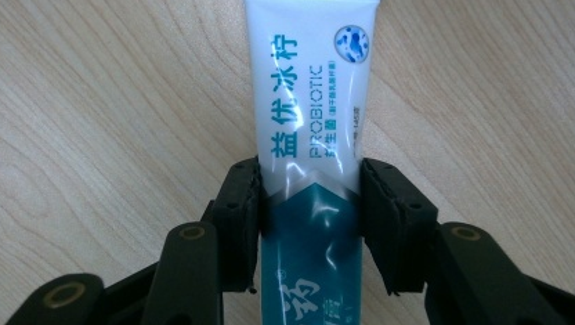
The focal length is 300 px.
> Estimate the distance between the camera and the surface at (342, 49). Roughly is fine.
80mm.
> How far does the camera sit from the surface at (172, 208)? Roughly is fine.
112mm.
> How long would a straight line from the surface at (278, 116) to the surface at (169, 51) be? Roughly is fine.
54mm.
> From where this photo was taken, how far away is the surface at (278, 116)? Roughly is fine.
83mm.
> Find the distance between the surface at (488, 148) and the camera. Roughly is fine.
111mm.
